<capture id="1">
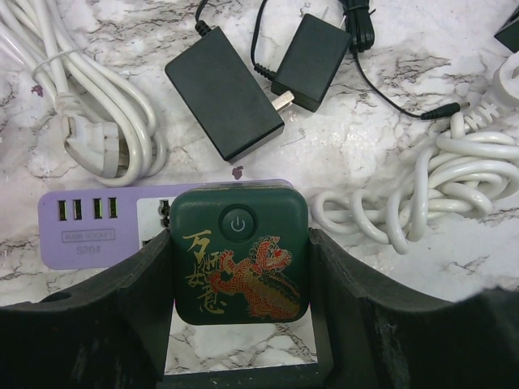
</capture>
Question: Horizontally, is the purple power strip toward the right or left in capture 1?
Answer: left

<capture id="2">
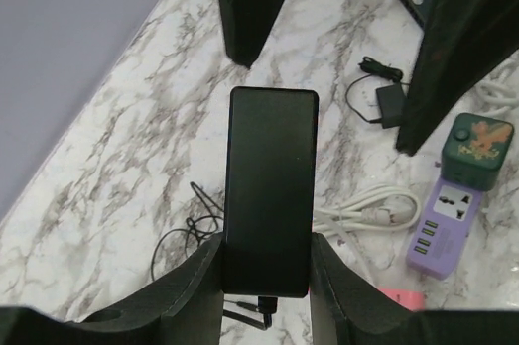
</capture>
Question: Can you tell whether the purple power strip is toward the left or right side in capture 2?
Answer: right

